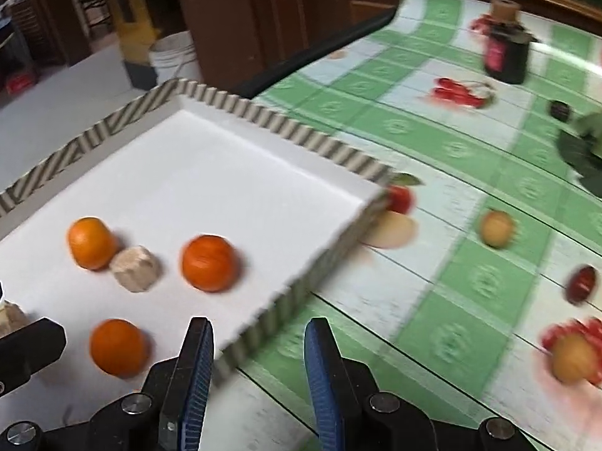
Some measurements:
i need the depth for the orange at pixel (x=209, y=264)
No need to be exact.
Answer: 21 centimetres.
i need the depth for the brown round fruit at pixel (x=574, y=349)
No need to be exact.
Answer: 14 centimetres.
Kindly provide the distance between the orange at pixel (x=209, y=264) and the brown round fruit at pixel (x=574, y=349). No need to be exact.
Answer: 20 centimetres.
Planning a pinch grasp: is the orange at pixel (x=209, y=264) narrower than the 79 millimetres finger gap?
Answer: Yes.
